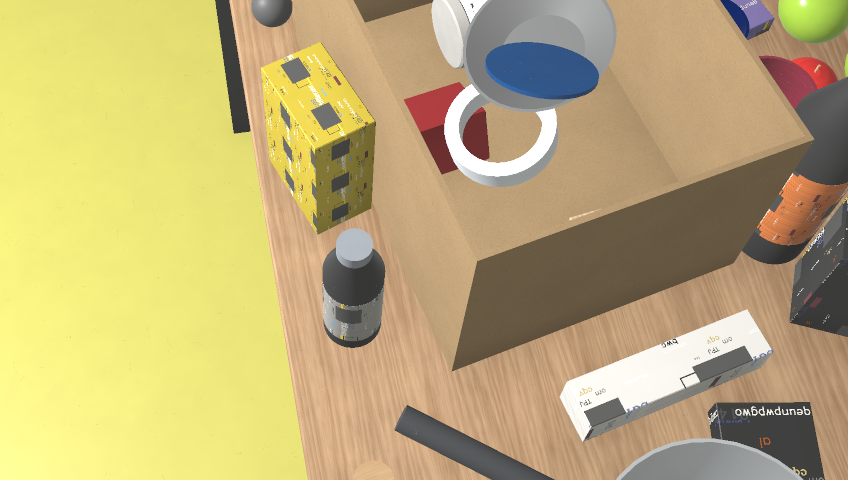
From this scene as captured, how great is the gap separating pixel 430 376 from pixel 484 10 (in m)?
0.341

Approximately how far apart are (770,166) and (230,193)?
1.328 metres

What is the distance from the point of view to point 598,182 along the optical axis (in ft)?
3.833

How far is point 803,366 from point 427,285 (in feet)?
1.185

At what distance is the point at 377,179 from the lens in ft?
3.577

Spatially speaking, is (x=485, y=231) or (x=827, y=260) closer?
(x=827, y=260)

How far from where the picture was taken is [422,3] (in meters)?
1.256

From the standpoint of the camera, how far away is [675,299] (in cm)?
111.6

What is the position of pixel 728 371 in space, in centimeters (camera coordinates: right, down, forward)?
(27.1, 11.7, 104.4)

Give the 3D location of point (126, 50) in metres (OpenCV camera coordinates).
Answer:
(-0.572, -0.364, 2.258)

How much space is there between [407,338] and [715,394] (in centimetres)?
28.6

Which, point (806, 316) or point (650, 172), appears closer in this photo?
point (806, 316)

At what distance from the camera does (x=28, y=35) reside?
225.9cm

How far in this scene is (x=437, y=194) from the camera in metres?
0.914

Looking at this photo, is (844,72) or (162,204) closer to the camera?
(844,72)

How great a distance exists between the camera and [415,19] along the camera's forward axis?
1.250 metres

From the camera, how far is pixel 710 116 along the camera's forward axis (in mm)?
1075
